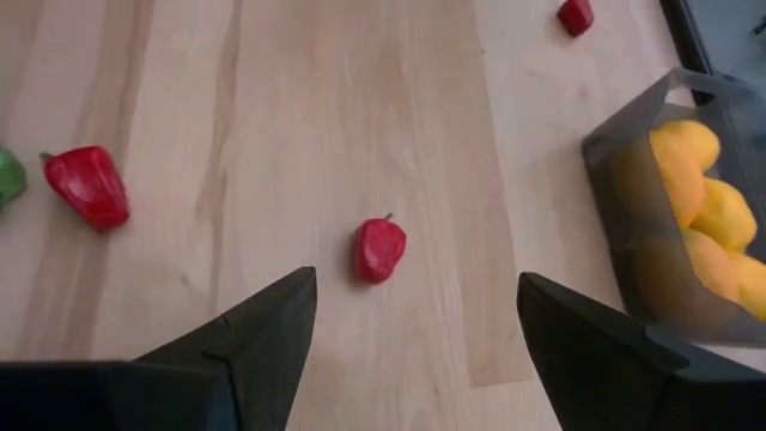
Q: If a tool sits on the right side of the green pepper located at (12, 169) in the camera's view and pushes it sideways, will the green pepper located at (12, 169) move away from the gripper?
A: Yes
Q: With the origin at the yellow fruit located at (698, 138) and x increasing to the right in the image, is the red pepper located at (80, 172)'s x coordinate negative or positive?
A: Negative
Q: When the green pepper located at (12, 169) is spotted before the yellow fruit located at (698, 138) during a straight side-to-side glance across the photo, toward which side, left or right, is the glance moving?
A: Right
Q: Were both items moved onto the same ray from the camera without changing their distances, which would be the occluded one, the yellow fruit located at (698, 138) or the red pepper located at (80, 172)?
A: The yellow fruit
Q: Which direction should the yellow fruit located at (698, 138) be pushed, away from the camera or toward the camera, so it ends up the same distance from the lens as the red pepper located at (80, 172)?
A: Toward the camera
